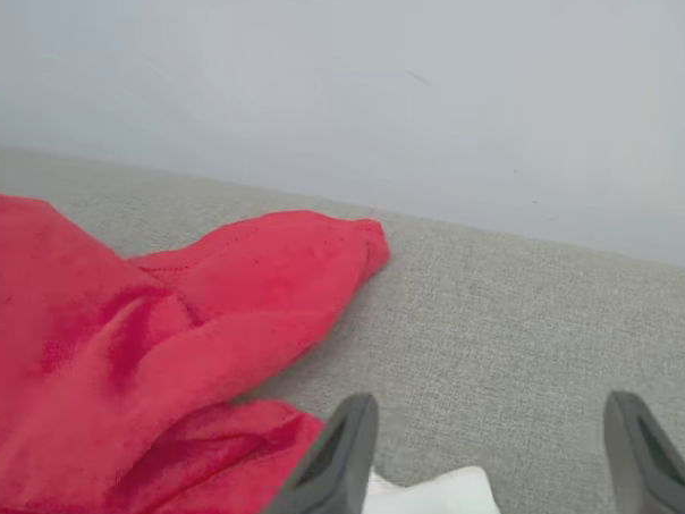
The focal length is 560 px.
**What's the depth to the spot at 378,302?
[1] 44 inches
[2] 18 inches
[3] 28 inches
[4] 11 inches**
4

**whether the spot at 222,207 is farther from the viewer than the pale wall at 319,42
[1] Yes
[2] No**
2

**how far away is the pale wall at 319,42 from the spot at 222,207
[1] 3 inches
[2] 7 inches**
2

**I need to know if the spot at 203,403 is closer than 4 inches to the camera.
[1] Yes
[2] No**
2

